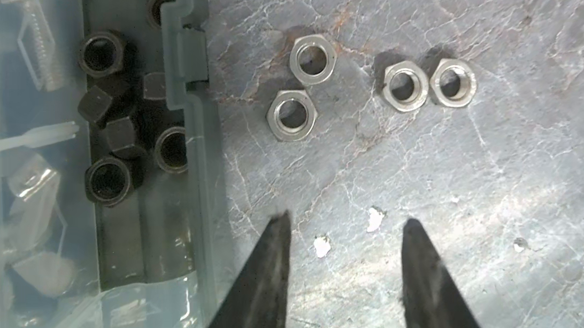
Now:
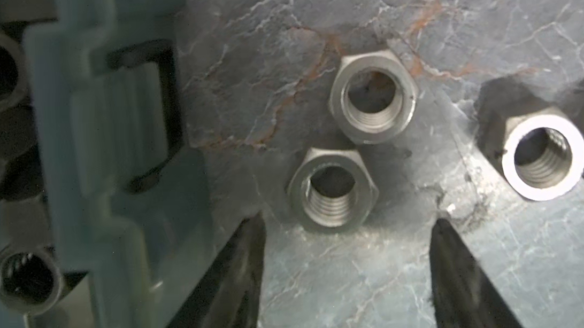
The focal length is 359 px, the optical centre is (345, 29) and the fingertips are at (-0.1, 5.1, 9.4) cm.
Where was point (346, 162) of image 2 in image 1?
[300, 96]
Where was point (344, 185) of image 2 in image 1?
[300, 120]
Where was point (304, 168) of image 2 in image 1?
[275, 101]
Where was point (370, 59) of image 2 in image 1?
[311, 39]
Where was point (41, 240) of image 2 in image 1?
[129, 141]
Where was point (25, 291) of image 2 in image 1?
[105, 190]
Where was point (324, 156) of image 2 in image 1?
[288, 93]
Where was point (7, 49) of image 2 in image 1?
[112, 41]
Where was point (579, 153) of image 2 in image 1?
[424, 82]
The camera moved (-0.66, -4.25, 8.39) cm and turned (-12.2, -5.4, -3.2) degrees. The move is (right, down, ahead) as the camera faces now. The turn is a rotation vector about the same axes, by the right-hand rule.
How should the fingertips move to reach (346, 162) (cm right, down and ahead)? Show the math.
Match in image 1: (300, 96)
Lens distortion: small
Without the rotation = (300, 96) rotated by (12.2, 5.4, 3.2) degrees = (333, 17)
Parallax in y = 17 − 162 = -145 px
Pixels from centre = 17 − 29 = -12 px
Depth = (focal length × move down − pixels from centre × move ahead) ÷ parallax = (359 × (-4.25) − (-12) × 8.39) ÷ (-145) = (-1525.75 − (-100.68)) ÷ (-145) = -1425.07 ÷ (-145) = 9.8 cm
Right of the camera ≈ 0.0 cm
Down from the camera ≈ 3.4 cm
From the fingertips = (right, down, depth) − fingertips = (0.0, 3.4, 9.8) − (-0.1, 5.1, 9.4) = (0.1, -1.7, 0.4) cm
Between the fingers? maybe
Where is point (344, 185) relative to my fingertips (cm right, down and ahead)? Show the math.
Match in image 1: (300, 120)
Lens distortion: small
Without the rotation = (300, 120) rotated by (12.2, 5.4, 3.2) degrees = (332, 40)
Parallax in y = 40 − 185 = -145 px
Pixels from centre = 40 − 29 = 11 px
Depth = (focal length × move down − pixels from centre × move ahead) ÷ parallax = (359 × (-4.25) − 11 × 8.39) ÷ (-145) = (-1525.75 − 92.29) ÷ (-145) = -1618.04 ÷ (-145) = 11.2 cm
Right of the camera ≈ -0.1 cm
Down from the camera ≈ 4.6 cm
From the fingertips = (right, down, depth) − fingertips = (-0.1, 4.6, 11.2) − (-0.1, 5.1, 9.4) = (0.0, -0.5, 1.8) cm
Between the fingers? no
